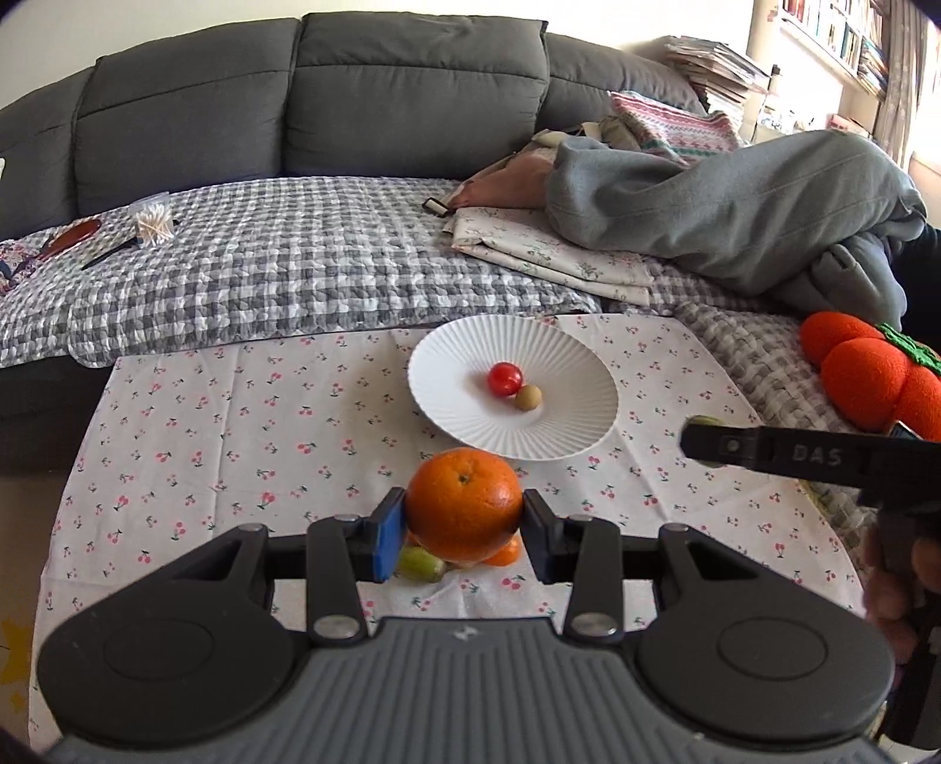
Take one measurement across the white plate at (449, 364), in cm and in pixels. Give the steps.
Actual span ≈ 21.5 cm
Edges: (413, 353), (614, 420)
Span in pixels = √((614 − 413)² + (420 − 353)²) = 212 px
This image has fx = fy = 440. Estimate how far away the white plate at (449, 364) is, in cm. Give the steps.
Depth = focal length × actual span ÷ span in pixels = 440 × 21.5 ÷ 212 = 44.6 cm
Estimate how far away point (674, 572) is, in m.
0.073
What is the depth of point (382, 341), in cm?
51.8
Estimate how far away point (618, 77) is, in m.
0.886
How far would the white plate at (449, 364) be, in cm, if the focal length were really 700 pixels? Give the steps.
Depth = focal length × actual span ÷ span in pixels = 700 × 21.5 ÷ 212 = 71.0 cm
